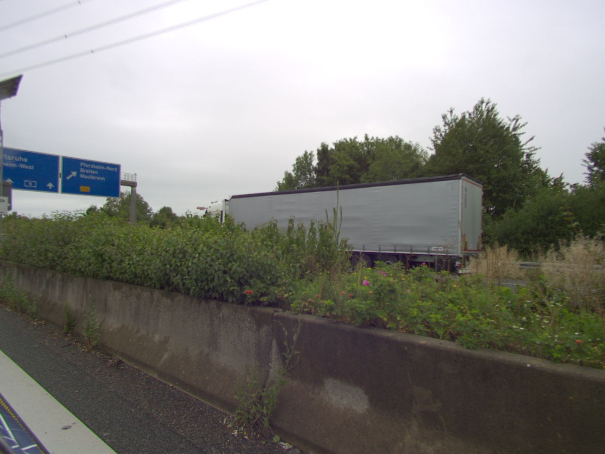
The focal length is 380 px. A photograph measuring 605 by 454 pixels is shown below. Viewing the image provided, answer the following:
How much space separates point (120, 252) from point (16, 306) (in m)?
3.96

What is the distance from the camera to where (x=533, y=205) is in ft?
66.5

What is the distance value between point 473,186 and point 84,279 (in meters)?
12.5

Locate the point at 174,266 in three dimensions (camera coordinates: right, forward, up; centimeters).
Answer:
(-140, 413, -42)

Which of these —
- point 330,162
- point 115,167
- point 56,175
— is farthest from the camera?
point 115,167

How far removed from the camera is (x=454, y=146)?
27.6m

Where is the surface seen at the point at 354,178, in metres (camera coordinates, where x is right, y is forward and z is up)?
(5.05, 36.62, 4.59)

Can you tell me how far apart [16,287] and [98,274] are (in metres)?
3.58

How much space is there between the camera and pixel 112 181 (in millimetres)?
47656

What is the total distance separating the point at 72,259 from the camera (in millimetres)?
5669

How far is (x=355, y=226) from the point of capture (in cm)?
1675

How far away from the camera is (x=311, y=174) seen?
42583mm

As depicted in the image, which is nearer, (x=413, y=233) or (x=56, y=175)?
(x=413, y=233)

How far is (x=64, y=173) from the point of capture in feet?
143

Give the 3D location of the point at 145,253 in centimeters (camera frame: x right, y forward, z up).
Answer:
(-179, 428, -29)

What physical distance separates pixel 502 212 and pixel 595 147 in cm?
1889

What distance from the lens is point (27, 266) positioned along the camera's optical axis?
7.53 m

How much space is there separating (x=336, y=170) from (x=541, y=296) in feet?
91.9

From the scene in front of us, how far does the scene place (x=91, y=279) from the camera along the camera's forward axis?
5445mm

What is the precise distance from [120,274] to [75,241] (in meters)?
1.94

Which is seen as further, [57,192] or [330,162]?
[57,192]

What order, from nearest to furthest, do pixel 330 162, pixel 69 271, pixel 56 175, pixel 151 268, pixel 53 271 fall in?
1. pixel 151 268
2. pixel 69 271
3. pixel 53 271
4. pixel 330 162
5. pixel 56 175
